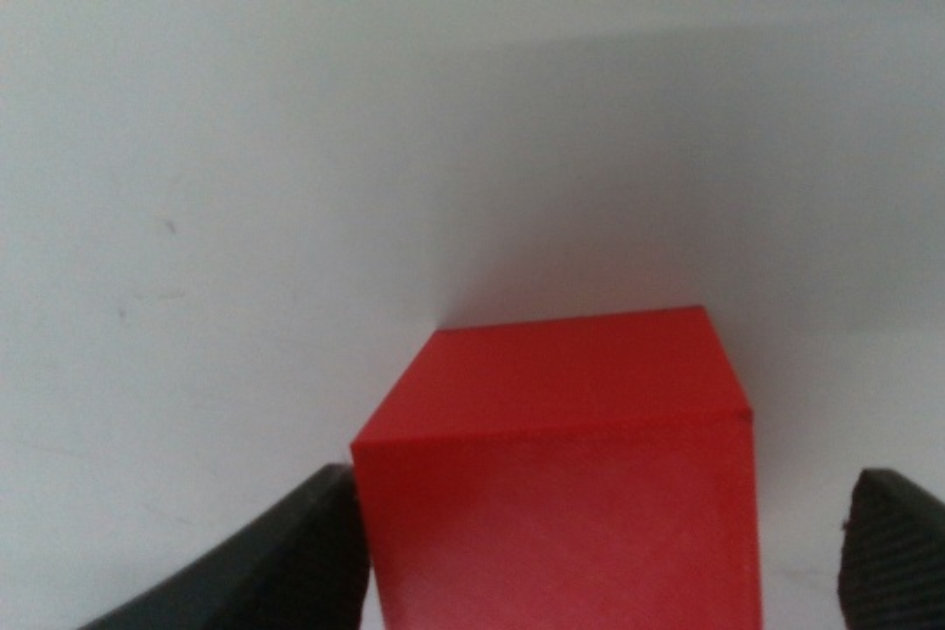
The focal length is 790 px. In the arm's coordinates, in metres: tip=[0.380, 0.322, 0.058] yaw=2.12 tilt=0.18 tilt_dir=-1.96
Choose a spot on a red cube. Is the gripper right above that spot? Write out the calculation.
Red cube: pixel (560, 473)
Going straight down, the gripper lands at: (604, 524)
Error right in the image ≈ -0.005 m
Error up in the image ≈ 0.015 m
Image right, in the arm's axes = (cos(yaw), sin(yaw)) = (cos(2.12), sin(2.12)) = (-0.522, 0.853)
Image up, in the arm's axes = (-sin(yaw), cos(yaw)) = (-0.853, -0.522)
Move = error right * image right + error up * image up = -0.005 * (-0.522, 0.853) + 0.015 * (-0.853, -0.522) = (-0.010, -0.012) m
Goal = tip + move = (0.380, 0.322) + (-0.010, -0.012) = (0.370, 0.310) m
Length of the move = sqrt((-0.010)^2 + (-0.012)^2) = 0.016 m
Lined up (within 0.02 m)? 0.016 < 0.02, so yes
